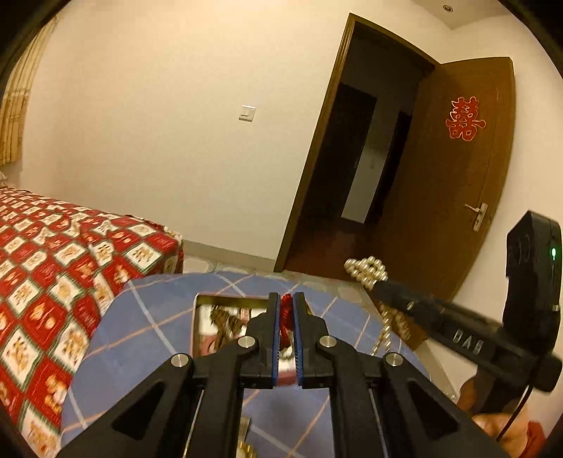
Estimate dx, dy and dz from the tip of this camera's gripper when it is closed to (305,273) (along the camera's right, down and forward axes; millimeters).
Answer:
(176, 216, 1620)

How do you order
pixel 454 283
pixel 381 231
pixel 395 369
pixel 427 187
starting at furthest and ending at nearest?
pixel 381 231
pixel 427 187
pixel 454 283
pixel 395 369

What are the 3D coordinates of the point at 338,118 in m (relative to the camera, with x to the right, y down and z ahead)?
(0.768, -1.730, 2.603)

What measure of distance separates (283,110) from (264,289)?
1167 millimetres

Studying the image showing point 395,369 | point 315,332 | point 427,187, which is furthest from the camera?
point 427,187

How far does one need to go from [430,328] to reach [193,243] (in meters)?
1.595

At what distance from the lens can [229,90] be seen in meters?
1.071

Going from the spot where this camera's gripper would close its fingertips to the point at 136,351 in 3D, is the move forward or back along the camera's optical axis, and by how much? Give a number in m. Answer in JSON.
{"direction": "forward", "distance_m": 0.095}

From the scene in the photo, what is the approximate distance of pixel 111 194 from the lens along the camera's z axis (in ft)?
4.073

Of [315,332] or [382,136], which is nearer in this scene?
[315,332]

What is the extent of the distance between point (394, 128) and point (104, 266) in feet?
11.811

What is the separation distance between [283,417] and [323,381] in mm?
229

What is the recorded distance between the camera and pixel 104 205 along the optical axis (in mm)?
1265

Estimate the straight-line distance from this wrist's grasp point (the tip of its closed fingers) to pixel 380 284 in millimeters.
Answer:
85

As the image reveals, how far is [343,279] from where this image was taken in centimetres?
182.9

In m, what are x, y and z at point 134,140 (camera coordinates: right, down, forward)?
(-1.026, -0.703, 1.108)

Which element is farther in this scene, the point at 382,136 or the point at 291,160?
the point at 382,136

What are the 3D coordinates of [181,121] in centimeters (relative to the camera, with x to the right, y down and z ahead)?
(-65.4, -78.0, 111.6)

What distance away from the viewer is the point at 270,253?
5.274 feet

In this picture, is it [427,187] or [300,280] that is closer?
[427,187]

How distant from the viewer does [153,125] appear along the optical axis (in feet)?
3.586

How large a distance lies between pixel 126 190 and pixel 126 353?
58.94 inches

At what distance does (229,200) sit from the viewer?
139.2cm

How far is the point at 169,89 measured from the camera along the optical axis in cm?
100.2

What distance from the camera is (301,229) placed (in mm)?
2705

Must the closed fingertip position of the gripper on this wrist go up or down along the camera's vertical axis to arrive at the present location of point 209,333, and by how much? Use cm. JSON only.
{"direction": "down", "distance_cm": 10.9}

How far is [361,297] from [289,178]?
3.493 ft
